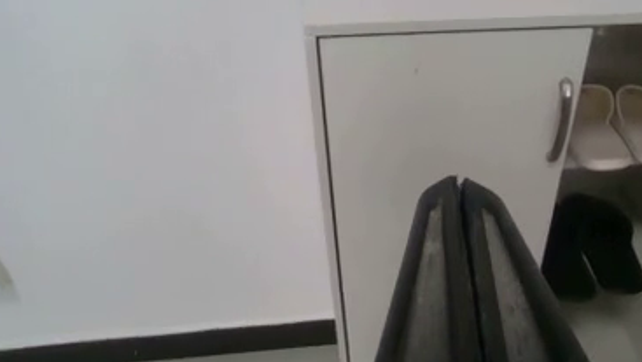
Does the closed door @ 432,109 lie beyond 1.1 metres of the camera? No.
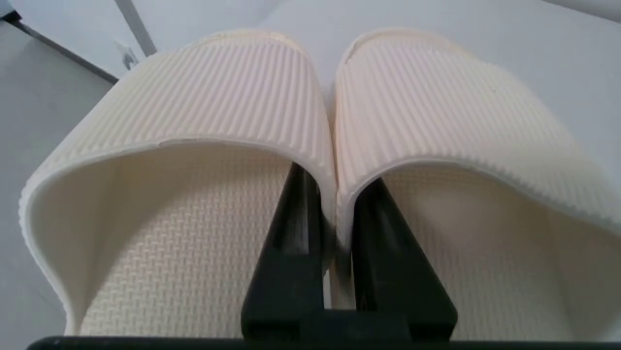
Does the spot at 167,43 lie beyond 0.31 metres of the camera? Yes.
